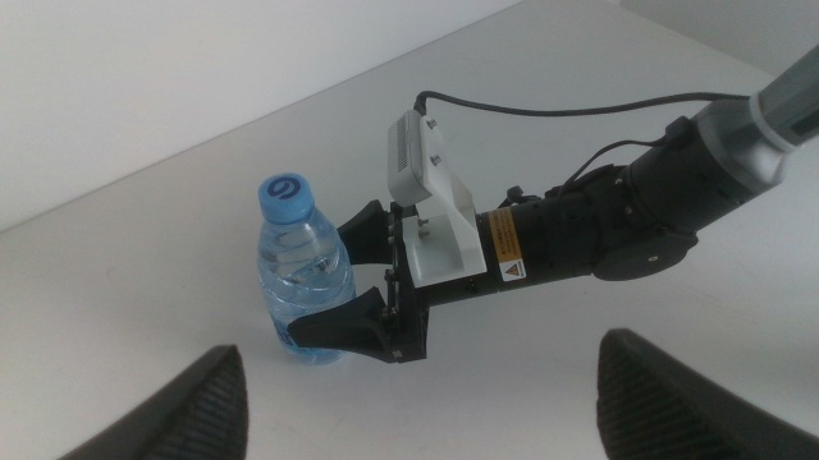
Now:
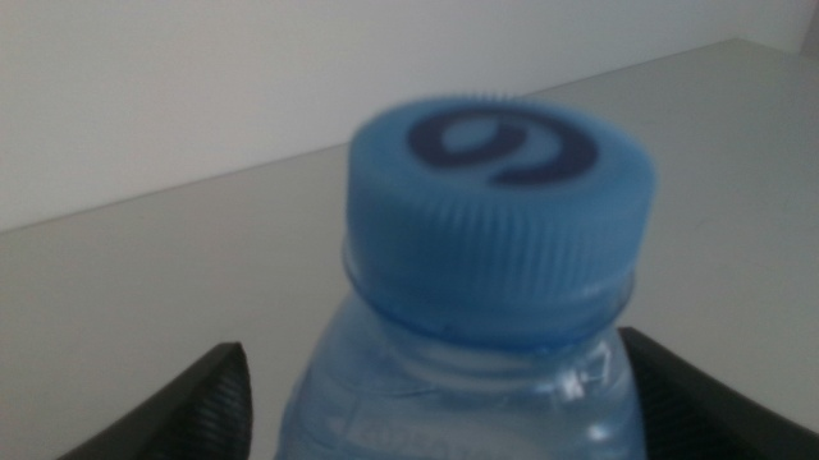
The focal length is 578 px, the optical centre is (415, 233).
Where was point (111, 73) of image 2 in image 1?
[149, 101]
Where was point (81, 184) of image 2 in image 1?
[143, 160]
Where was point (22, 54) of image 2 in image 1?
[104, 103]
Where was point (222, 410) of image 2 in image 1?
on the gripper
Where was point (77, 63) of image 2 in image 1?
[131, 101]
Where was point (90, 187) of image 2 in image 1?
[148, 160]
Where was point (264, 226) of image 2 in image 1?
[246, 171]
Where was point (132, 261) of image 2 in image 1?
[183, 200]
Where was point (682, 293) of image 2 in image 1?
[462, 182]
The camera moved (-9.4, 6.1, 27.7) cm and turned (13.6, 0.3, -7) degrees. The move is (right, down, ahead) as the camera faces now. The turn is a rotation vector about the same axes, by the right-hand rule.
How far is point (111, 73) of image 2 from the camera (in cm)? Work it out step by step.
Match in image 1: (149, 101)
Lens distortion: small
Corrected for the turn = (149, 101) rotated by (-13.6, -0.3, 7) degrees = (163, 209)
Shift in y = 209 − 73 = 136 px
Pixels from centre = 209 − 233 = -24 px
Depth = (focal length × move down − pixels from centre × move ahead) / shift = (578 × 6.1 − (-24) × 27.7) / 136 = (3525.8 − (-664.8)) / 136 = 4190.6 / 136 = 30.8 cm
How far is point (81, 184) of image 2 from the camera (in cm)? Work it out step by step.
Match in image 1: (143, 160)
Lens distortion: small
Corrected for the turn = (143, 160) rotated by (-13.6, -0.3, 7) degrees = (144, 265)
Shift in y = 265 − 184 = 81 px
Pixels from centre = 265 − 233 = 32 px
Depth = (focal length × move down − pixels from centre × move ahead) / shift = (578 × 6.1 − 32 × 27.7) / 81 = (3525.8 − 886.4) / 81 = 2639.4 / 81 = 32.6 cm
